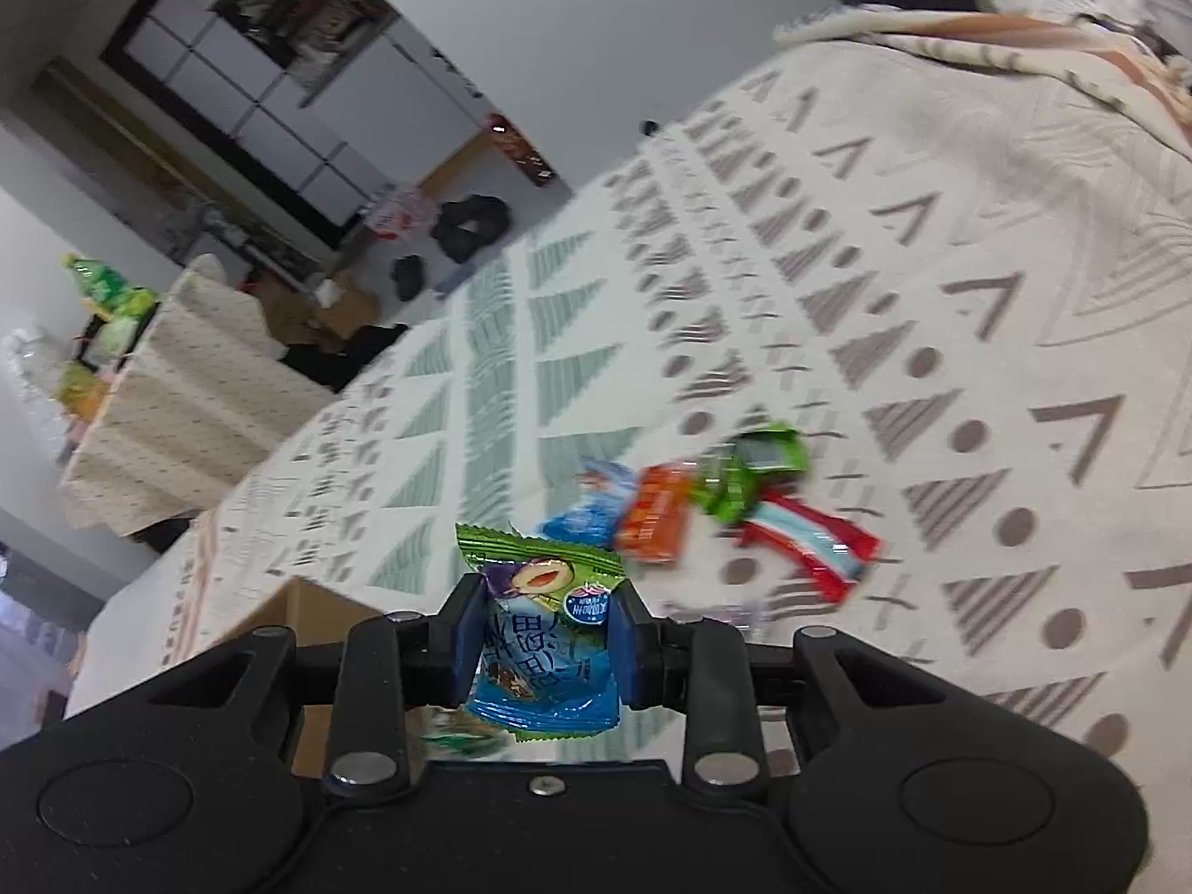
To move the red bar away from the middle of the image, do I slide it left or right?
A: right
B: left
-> A
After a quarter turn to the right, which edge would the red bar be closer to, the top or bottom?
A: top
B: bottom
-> B
